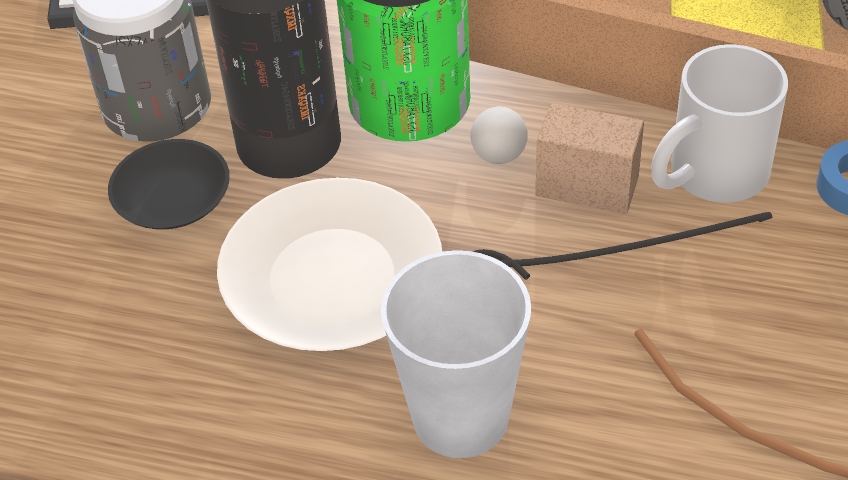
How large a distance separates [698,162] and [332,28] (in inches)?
12.53

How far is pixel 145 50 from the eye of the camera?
0.975 metres

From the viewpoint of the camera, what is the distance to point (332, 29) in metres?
1.118

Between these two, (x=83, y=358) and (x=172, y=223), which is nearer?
(x=83, y=358)

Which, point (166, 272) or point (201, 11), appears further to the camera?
point (201, 11)

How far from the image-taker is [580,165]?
95.7 cm

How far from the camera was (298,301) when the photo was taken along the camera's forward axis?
93.7 centimetres

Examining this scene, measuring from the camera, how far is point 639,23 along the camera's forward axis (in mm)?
996

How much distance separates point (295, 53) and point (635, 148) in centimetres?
23.0

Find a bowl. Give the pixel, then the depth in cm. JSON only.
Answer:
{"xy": [168, 184], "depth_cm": 101.1}

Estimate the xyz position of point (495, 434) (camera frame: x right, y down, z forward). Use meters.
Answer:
(0.042, 0.115, 0.850)

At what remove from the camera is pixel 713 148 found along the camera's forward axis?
0.947 meters

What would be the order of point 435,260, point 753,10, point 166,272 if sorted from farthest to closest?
1. point 753,10
2. point 166,272
3. point 435,260

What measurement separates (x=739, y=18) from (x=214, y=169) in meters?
0.398

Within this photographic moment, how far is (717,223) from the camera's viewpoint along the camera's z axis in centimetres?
97.0

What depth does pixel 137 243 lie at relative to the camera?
3.220 ft

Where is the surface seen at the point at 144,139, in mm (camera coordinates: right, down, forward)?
(-201, -72, 1036)

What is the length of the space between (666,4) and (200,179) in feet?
1.265
